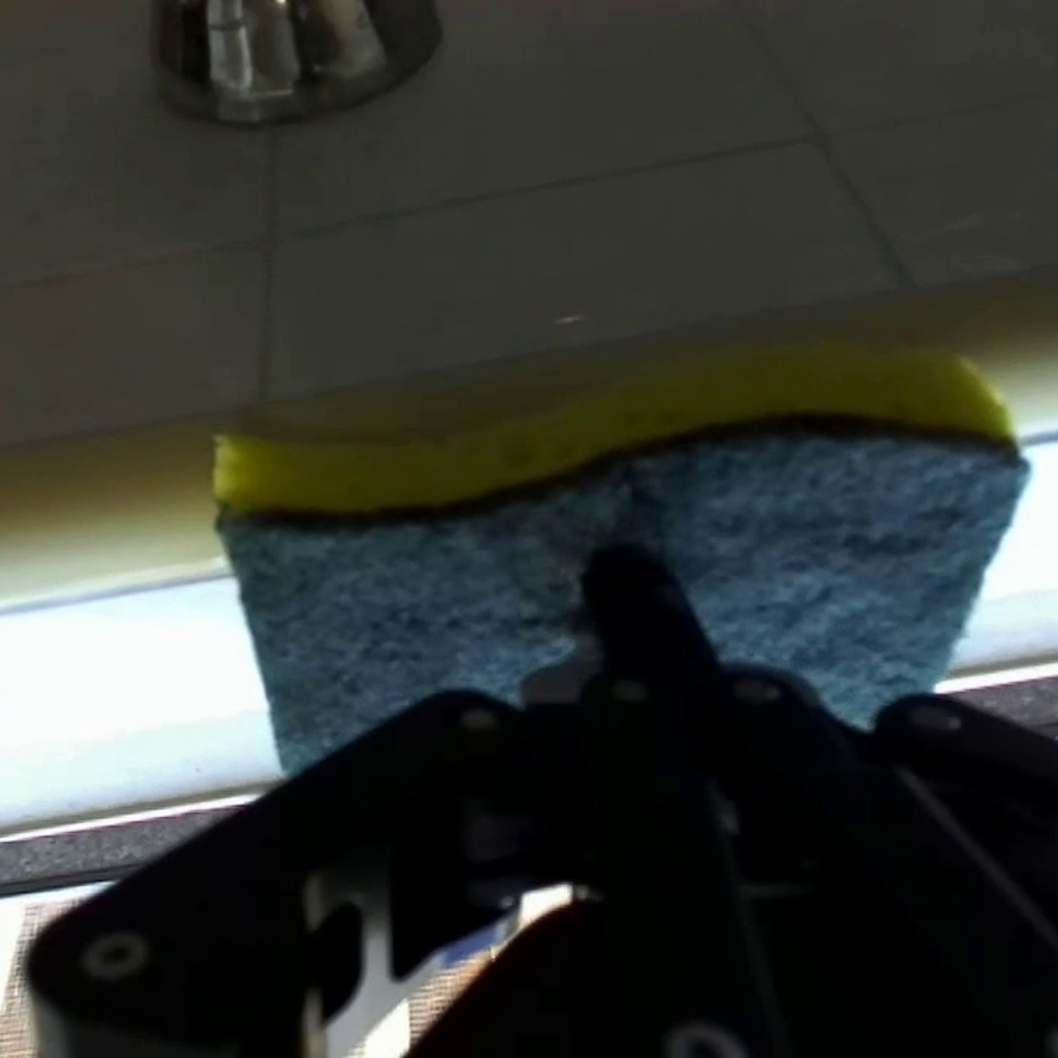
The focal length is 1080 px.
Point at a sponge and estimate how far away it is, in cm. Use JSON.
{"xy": [808, 472], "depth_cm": 15.3}
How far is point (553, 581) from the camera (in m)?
0.163
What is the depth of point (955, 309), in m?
0.172
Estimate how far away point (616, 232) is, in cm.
19.8
